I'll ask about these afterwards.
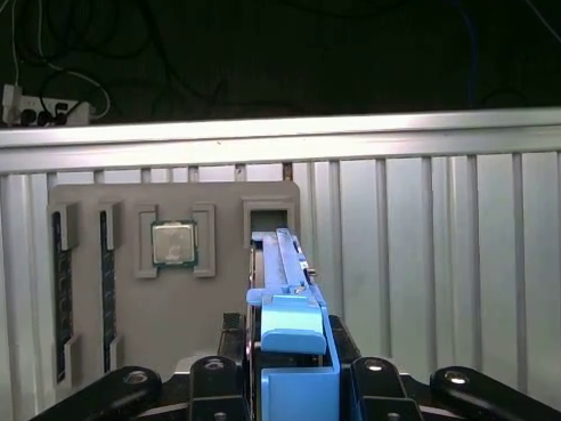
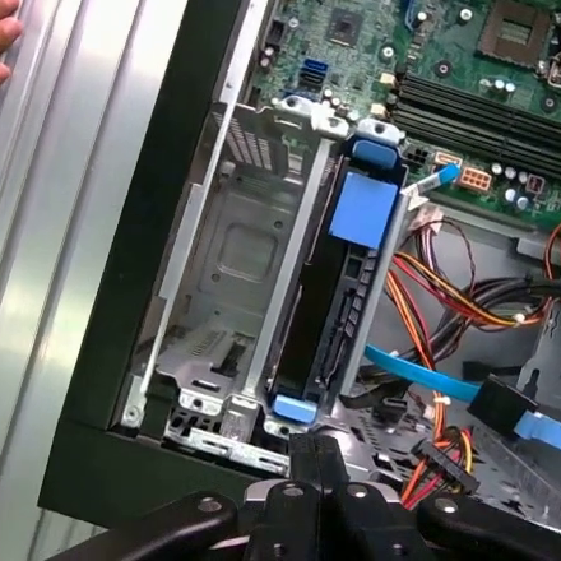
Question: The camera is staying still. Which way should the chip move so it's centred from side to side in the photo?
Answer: left

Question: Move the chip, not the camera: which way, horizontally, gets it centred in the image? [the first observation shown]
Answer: right

